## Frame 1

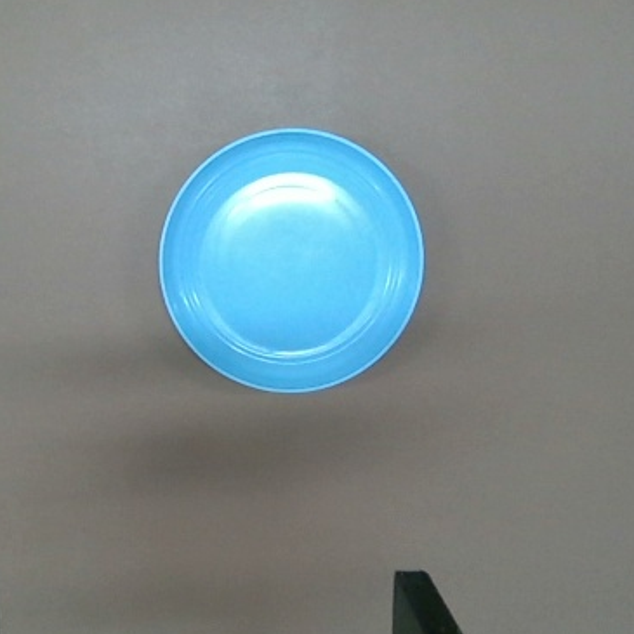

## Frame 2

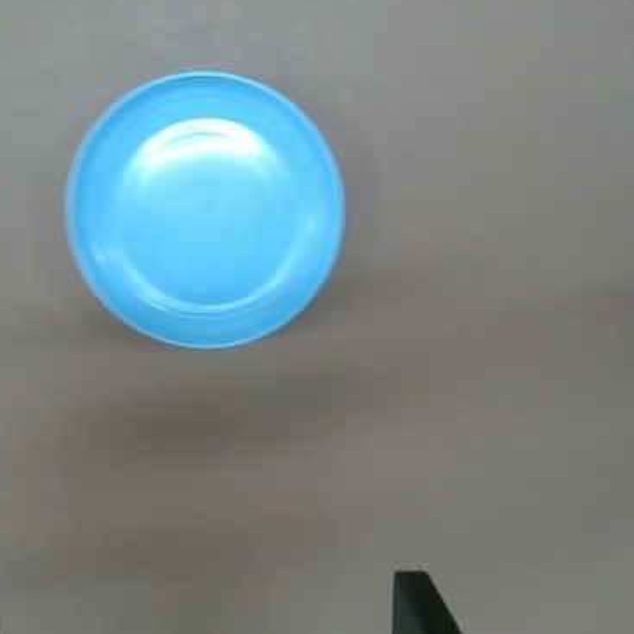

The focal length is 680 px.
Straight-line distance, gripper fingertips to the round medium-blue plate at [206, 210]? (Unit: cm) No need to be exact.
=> 37
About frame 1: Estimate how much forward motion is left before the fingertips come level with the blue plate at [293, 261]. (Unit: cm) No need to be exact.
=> 37
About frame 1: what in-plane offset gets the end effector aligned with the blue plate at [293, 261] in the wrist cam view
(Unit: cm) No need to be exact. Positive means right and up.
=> +5, +9
